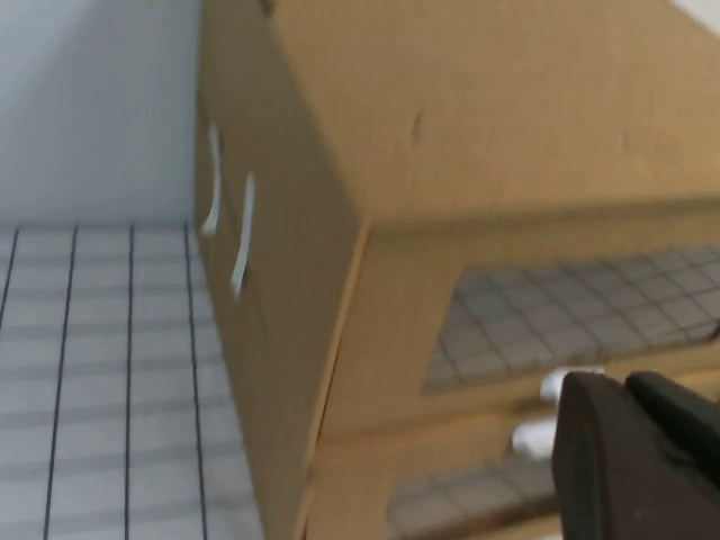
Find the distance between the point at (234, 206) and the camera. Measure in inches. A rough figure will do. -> About 19 inches
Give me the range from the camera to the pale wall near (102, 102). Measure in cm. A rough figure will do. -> About 58 centimetres
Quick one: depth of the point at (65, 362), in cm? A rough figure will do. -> About 54 centimetres
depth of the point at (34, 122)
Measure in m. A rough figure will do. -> About 0.58 metres
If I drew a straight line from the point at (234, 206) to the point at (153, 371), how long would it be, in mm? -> About 164 millimetres
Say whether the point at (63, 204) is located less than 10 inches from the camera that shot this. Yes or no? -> No
